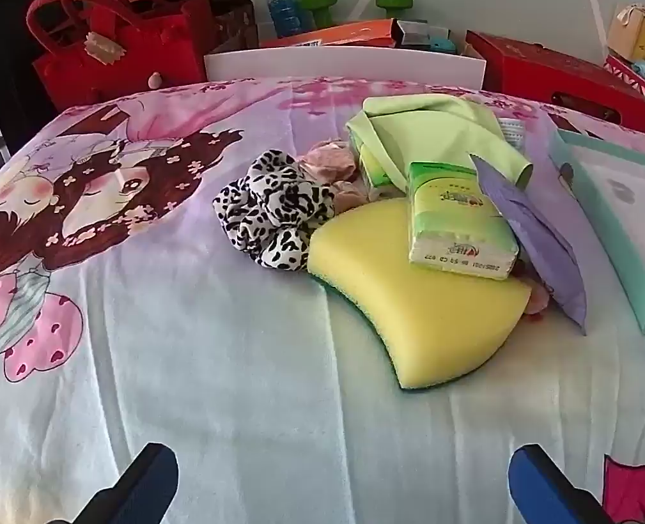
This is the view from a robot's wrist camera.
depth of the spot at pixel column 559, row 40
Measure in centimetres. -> 64.4
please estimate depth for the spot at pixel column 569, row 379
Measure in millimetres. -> 159
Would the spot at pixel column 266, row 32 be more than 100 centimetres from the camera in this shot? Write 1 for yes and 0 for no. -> 0
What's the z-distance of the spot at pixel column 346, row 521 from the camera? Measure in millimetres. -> 120
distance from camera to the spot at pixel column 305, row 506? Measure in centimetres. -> 12.5
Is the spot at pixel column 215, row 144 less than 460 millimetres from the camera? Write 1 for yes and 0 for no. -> 1
